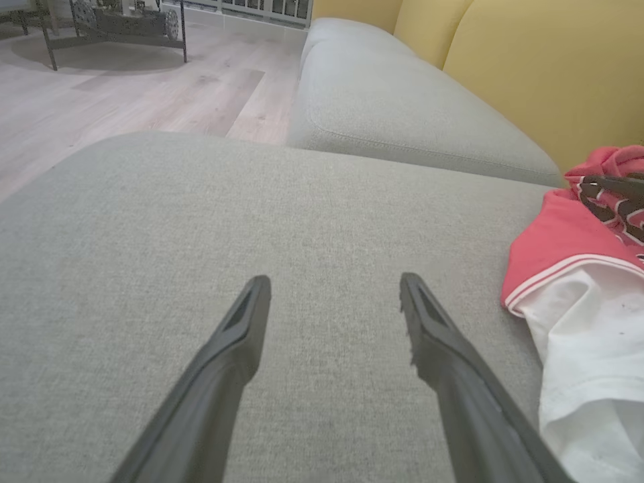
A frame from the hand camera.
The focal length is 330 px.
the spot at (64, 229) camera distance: 237 mm.
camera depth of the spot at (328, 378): 173 mm.
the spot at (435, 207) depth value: 319 mm.
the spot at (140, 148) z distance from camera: 353 mm.
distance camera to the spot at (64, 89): 1292 mm.
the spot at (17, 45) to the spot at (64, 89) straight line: 765 mm.
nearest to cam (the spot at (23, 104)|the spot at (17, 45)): The spot at (23, 104).
